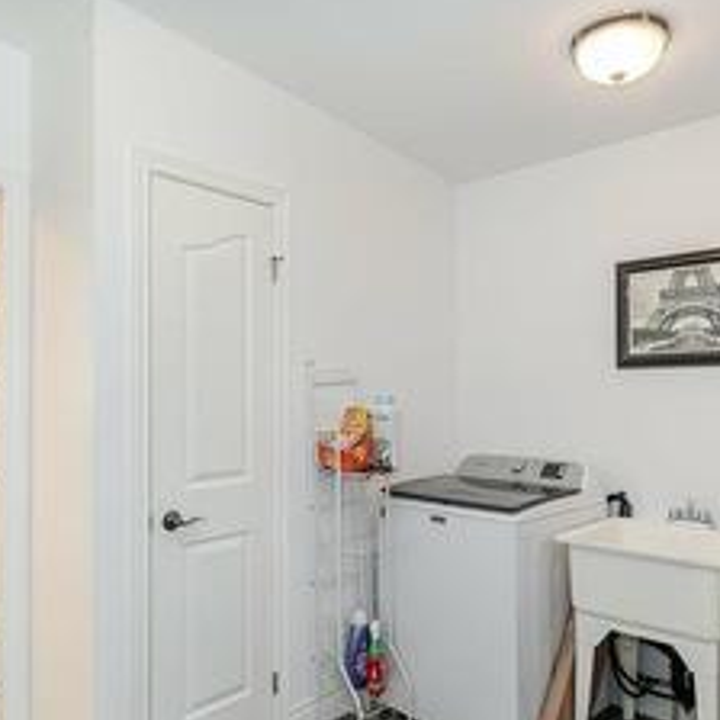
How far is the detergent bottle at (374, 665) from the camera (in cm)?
256.5
